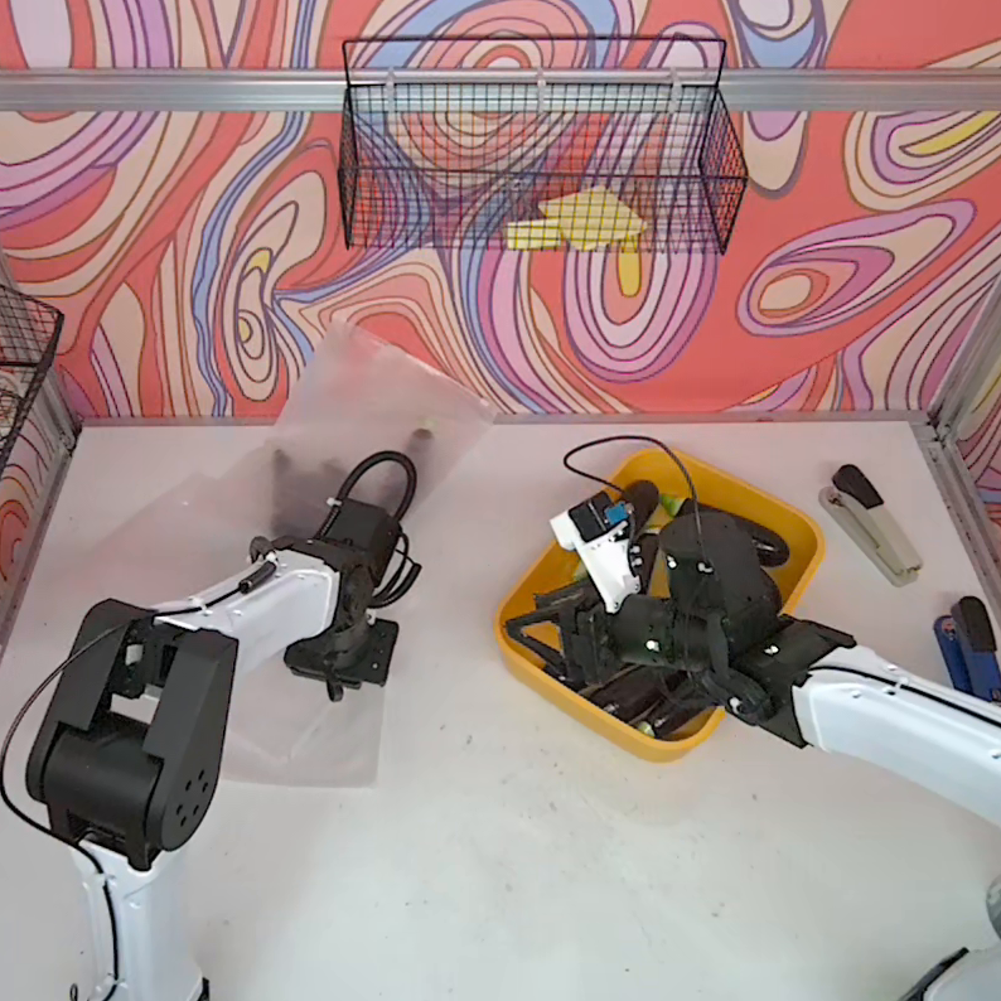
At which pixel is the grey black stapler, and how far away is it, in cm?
(849, 501), 109.7 cm
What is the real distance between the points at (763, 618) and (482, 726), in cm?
36.7
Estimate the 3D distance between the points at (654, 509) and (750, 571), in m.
0.447
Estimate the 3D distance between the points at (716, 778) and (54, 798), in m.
0.625
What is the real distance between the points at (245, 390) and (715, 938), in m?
0.846
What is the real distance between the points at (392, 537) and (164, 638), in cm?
32.0
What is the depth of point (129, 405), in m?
1.245
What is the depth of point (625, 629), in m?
0.740
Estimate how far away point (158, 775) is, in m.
0.514
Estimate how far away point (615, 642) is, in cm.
74.5
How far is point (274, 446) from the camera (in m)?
1.178
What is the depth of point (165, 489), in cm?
115.5
